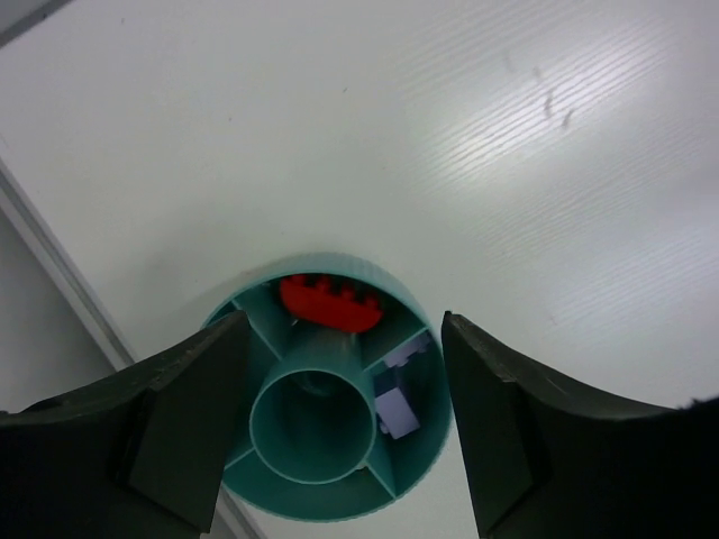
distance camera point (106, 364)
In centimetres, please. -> 39.9 cm.
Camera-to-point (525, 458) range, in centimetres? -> 7.7 cm or so.
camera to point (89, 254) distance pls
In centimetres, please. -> That's 31.8 cm.
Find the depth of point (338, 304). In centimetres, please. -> 26.1 cm.
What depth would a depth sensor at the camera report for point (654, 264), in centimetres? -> It's roughly 31.9 cm from the lens.
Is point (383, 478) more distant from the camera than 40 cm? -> no
